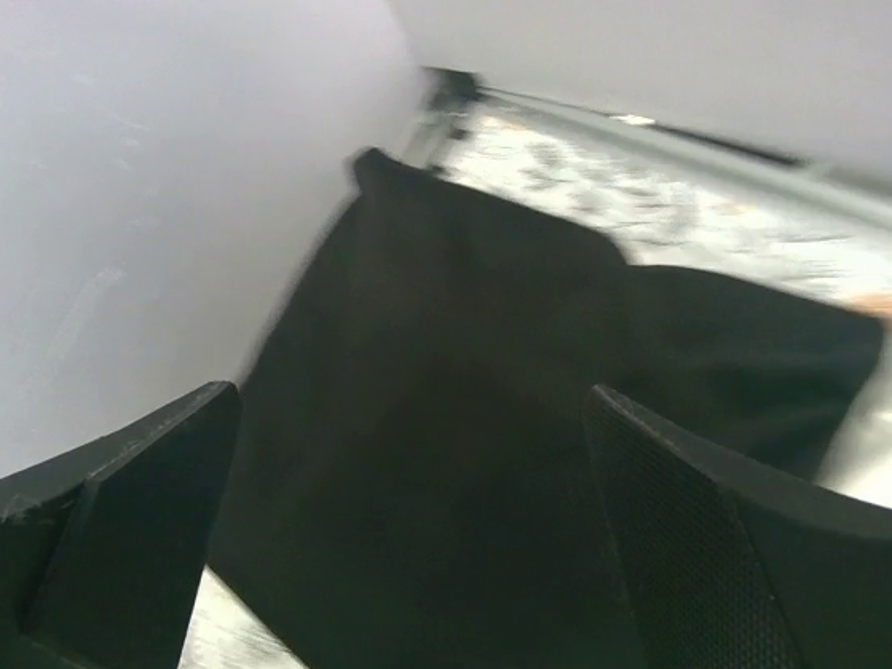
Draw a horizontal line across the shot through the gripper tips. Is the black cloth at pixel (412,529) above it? no
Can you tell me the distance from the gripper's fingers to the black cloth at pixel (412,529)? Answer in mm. 141
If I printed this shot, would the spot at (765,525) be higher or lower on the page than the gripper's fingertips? lower
